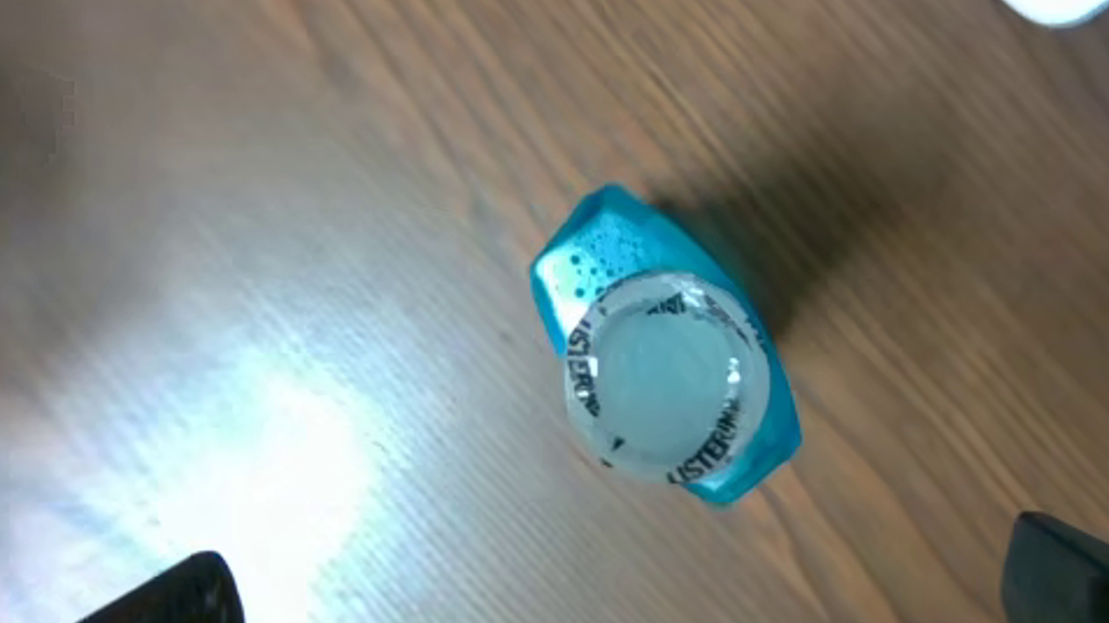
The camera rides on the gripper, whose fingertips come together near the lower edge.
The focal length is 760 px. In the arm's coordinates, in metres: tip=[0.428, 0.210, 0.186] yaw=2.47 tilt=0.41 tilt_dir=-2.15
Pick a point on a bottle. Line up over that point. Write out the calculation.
Bottle: pixel (680, 403)
Where the gripper would land: (622, 403)
Offset right in the picture ≈ 0.011 m
Offset up in the picture ≈ 0.023 m
Picture right, in the arm's axes = (cos(yaw), sin(yaw)) = (cos(2.47), sin(2.47)) = (-0.783, 0.622)
Picture up, in the arm's axes = (-sin(yaw), cos(yaw)) = (-0.622, -0.783)
Move = offset right * picture right + offset up * picture up = 0.011 * (-0.783, 0.622) + 0.023 * (-0.622, -0.783) = (-0.023, -0.011) m
New position = tip + move = (0.428, 0.210) + (-0.023, -0.011) = (0.405, 0.199) m
Distance to move = sqrt((-0.023)^2 + (-0.011)^2) = 0.025 m
Lined up already (within 0.02 m)? 0.025 >= 0.02, so no
